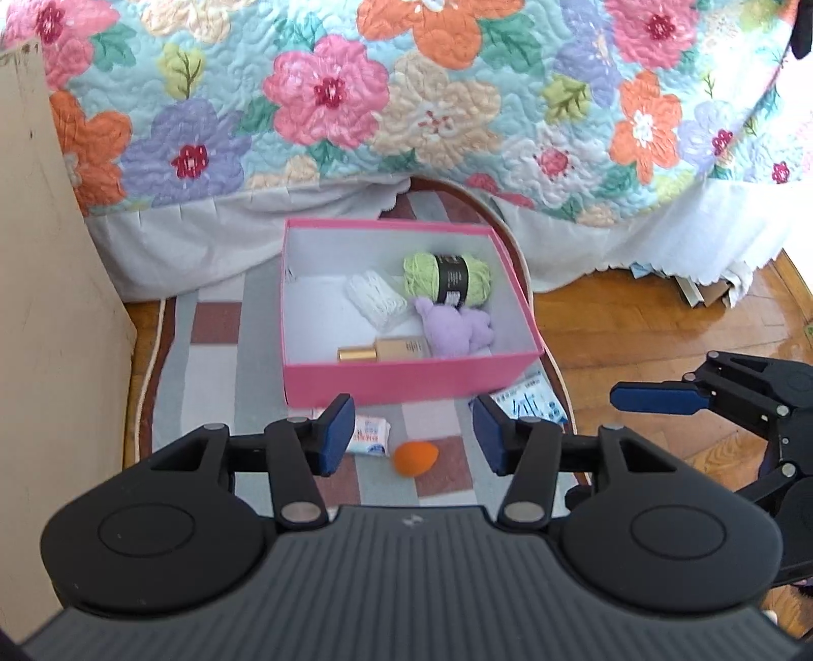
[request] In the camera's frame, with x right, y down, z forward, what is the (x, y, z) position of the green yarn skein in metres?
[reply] [0.016, -0.046, 0.493]
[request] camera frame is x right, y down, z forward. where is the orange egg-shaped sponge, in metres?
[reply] [0.004, 0.151, 0.381]
